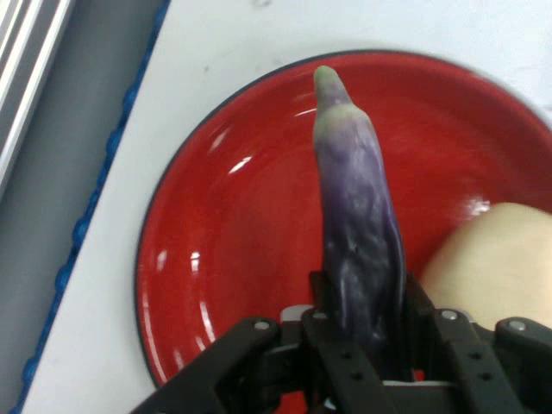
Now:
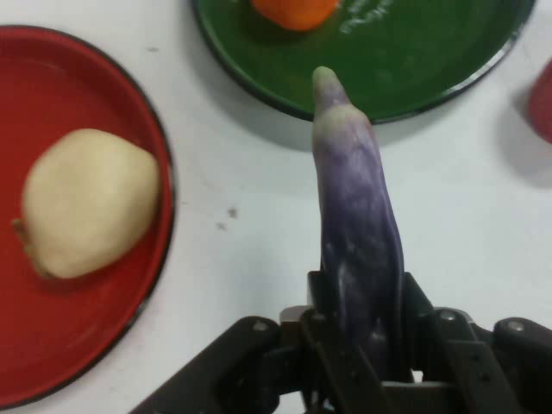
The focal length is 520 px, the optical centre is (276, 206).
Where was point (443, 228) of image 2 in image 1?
out of view
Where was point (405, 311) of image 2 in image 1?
on the gripper
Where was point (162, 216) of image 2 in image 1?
out of view
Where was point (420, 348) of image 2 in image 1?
on the gripper
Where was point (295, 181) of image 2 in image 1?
out of view
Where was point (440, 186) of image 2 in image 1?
out of view
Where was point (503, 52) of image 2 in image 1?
out of view
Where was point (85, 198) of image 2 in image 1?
out of view
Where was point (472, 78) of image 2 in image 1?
out of view
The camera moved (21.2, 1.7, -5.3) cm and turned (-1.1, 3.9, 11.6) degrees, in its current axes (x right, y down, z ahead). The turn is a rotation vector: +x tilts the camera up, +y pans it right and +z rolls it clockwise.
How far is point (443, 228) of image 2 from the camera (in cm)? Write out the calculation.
Match in image 1: out of view, so can't triangulate
Depth ≈ 33.3 cm
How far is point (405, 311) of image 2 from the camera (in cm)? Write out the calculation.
Match in image 1: it moves with the camera, so can't triangulate
Depth ≈ 15.7 cm
